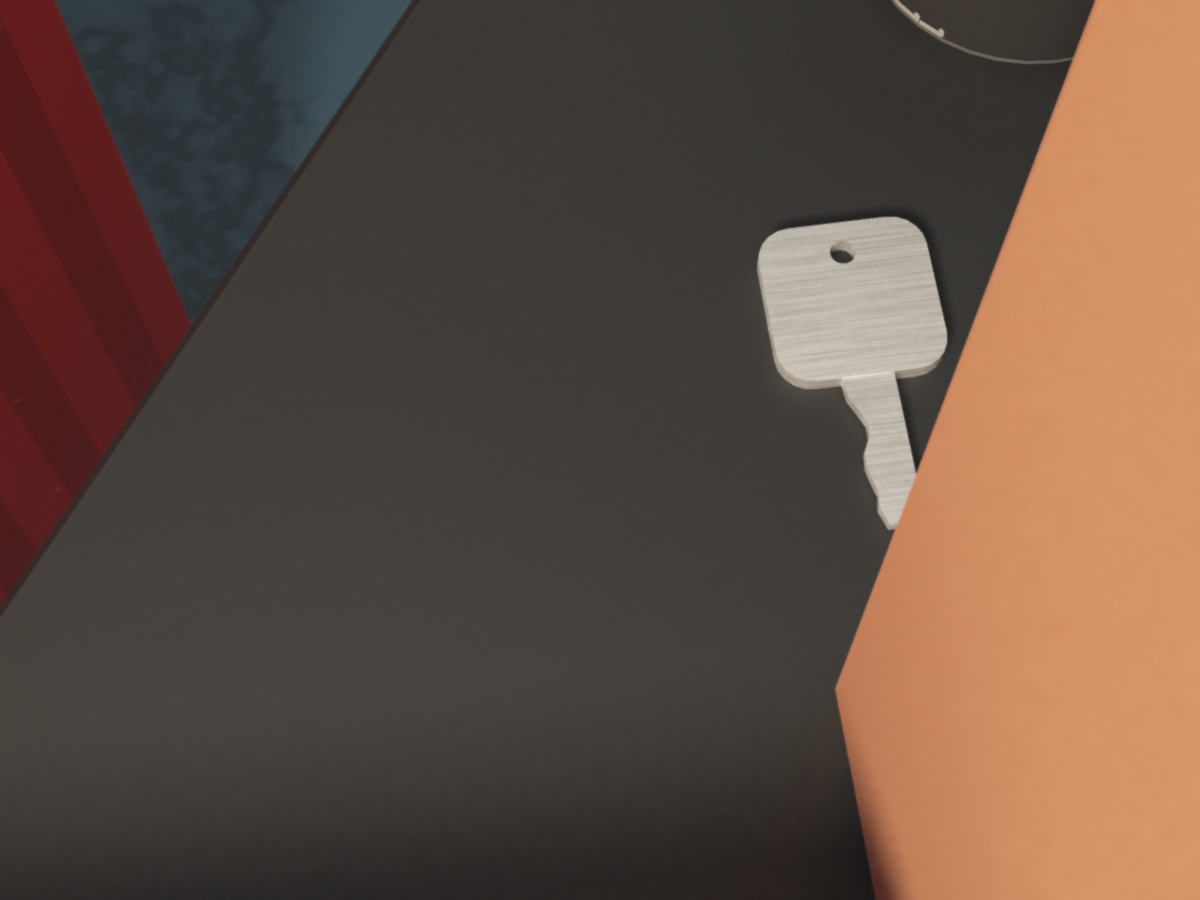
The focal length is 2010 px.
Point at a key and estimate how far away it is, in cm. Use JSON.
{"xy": [857, 329], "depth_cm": 30.6}
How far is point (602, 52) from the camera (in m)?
0.33
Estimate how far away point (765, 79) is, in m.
0.33
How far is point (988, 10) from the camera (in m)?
0.31
